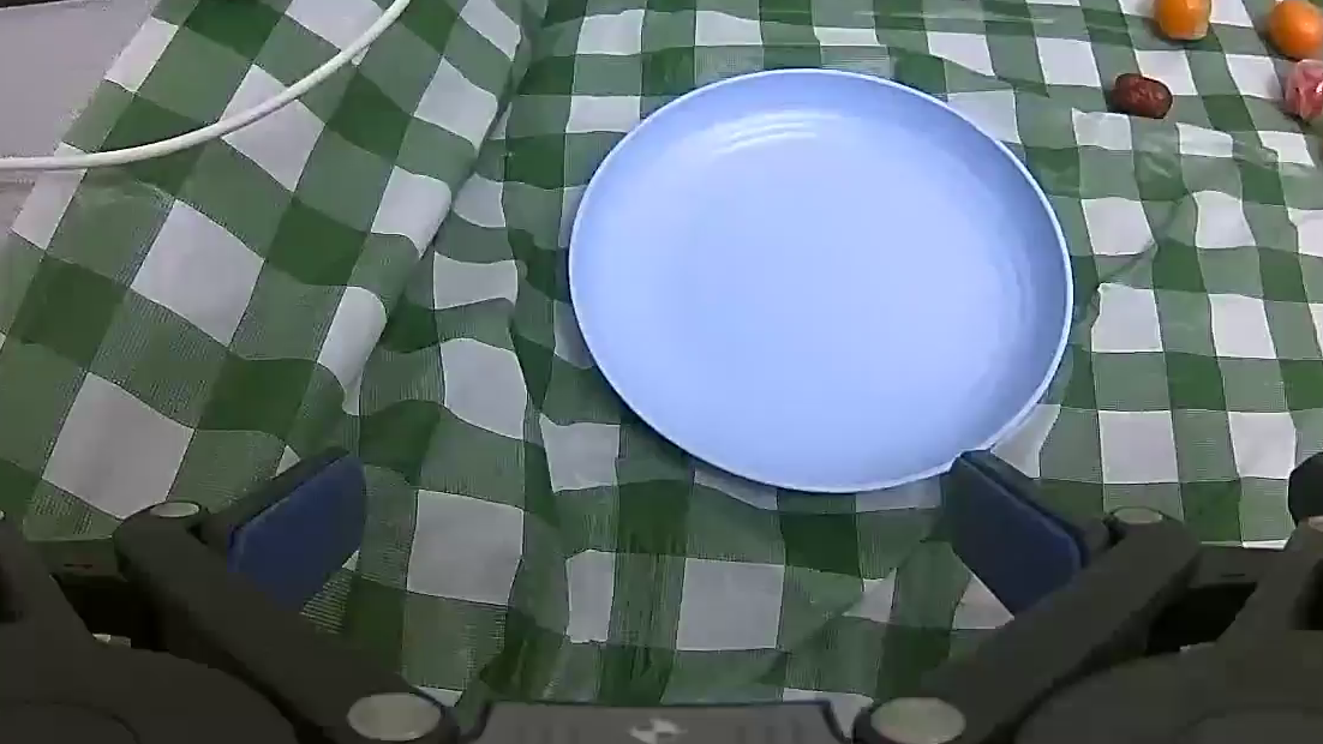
Planning a pinch grasp: is the light blue plate narrower than the 100 mm finger gap? Answer yes or no.
No.
need distance the light blue plate at x=818, y=276 to the orange at x=1298, y=33
339 mm.
